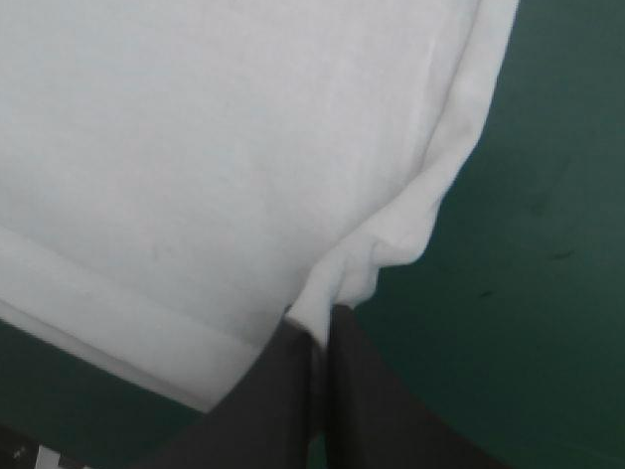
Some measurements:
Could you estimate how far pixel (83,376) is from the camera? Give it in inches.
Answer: 9.8 inches
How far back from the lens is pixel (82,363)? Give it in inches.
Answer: 9.7 inches
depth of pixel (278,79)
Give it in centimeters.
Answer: 18.2 centimeters
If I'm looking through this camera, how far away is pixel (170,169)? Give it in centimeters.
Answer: 20.1 centimeters
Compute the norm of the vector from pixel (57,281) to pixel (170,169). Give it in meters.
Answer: 0.080 meters
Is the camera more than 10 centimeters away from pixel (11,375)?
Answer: yes
